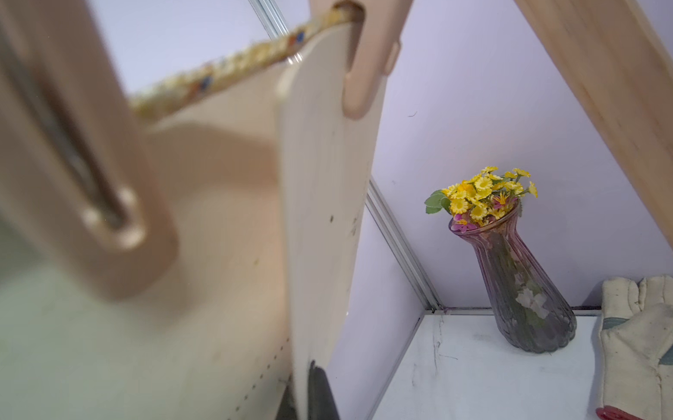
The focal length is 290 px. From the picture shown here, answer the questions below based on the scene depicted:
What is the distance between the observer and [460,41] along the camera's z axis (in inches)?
18.13

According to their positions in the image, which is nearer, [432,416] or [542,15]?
[542,15]

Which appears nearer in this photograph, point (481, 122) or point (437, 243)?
point (481, 122)

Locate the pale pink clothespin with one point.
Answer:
(369, 33)

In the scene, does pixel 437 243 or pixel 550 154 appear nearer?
pixel 550 154

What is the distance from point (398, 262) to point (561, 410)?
0.359 metres

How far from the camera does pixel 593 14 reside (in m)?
0.131

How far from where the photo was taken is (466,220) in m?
0.439

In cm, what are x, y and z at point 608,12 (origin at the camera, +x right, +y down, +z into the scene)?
(10.7, -7.3, 12.8)

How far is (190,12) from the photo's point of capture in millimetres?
497

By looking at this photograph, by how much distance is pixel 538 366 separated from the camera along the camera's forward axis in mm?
445

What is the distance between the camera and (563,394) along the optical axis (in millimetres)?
397

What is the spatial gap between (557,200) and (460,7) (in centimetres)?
31.2

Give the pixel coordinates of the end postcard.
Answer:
(324,234)

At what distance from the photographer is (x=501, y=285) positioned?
1.506 feet

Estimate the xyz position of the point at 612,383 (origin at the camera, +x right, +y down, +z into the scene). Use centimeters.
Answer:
(32.3, 19.2, 36.5)

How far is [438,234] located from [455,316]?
6.41 inches

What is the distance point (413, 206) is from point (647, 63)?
19.92 inches

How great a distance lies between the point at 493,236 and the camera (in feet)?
1.410
